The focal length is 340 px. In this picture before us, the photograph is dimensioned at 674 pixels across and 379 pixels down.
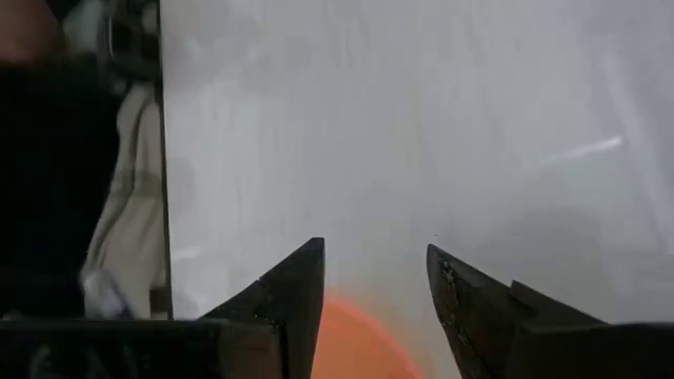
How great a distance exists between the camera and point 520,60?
15.9cm

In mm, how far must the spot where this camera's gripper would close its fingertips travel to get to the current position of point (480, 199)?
79

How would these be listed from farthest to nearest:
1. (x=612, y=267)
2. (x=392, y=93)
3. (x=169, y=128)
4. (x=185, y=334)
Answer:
(x=169, y=128) → (x=392, y=93) → (x=612, y=267) → (x=185, y=334)

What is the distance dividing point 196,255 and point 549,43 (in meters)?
0.267

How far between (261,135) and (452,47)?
0.140 metres

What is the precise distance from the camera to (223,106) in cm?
27.6

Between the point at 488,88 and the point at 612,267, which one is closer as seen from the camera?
the point at 612,267

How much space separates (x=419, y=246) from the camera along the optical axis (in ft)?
0.574

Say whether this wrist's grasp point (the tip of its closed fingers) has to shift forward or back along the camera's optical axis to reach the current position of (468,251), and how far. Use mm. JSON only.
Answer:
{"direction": "forward", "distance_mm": 53}

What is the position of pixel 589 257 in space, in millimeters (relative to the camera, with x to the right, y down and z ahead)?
(101, 27, 136)

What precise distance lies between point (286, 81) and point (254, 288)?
0.196 m

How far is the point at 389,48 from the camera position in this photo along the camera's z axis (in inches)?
7.80

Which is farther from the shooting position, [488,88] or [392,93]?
[392,93]

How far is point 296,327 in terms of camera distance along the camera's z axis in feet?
0.228

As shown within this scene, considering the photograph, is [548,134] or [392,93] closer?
[548,134]

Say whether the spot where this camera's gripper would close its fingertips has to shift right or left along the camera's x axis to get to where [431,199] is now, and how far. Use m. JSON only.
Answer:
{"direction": "right", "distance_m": 0.037}

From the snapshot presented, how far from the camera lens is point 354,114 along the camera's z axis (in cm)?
20.6

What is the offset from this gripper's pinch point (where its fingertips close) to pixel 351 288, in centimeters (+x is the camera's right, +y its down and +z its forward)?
(-0.3, 3.7, 8.4)

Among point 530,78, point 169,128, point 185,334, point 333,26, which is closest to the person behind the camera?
point 185,334

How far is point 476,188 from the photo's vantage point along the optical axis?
16.3 cm

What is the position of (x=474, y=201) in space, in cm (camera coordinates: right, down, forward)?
(6.5, 0.5, 16.3)

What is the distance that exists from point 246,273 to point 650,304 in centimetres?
21.4

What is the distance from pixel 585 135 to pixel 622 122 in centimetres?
1.3

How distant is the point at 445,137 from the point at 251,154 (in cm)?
14.3

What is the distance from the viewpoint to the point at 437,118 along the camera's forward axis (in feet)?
0.583

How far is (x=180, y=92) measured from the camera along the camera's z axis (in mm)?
316

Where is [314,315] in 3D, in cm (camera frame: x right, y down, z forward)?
(-0.6, 3.1, 8.5)
